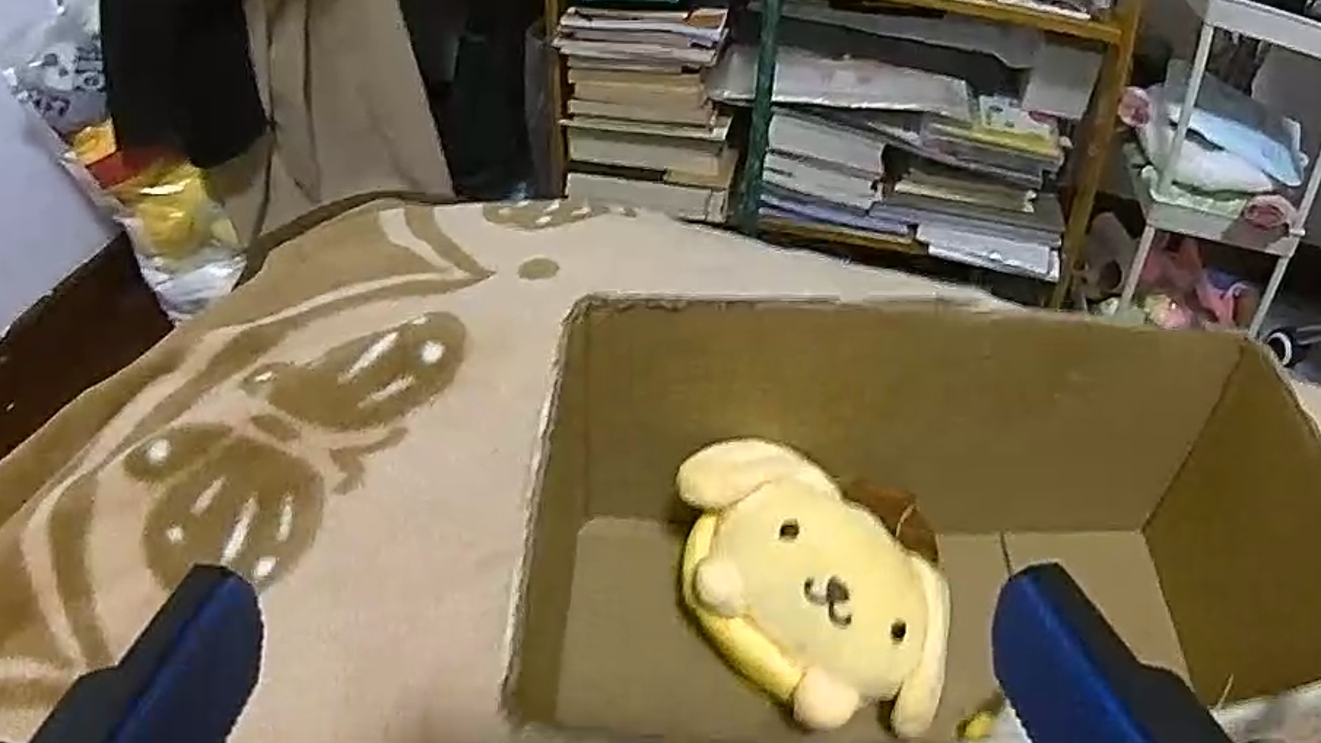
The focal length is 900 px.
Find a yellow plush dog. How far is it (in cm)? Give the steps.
Location: (799, 581)
Endpoints: (740, 672), (874, 515)
Apparent span = sqrt((874 - 740)^2 + (672 - 515)^2) = 206 px
True span ≈ 6.6 cm
Distance = focal length * true span / apparent span = 900 * 6.6 / 206 = 28.8 cm
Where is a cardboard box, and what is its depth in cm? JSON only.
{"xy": [1155, 463], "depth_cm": 30.6}
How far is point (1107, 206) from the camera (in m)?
1.045
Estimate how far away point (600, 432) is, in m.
0.309
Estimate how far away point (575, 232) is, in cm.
53.9
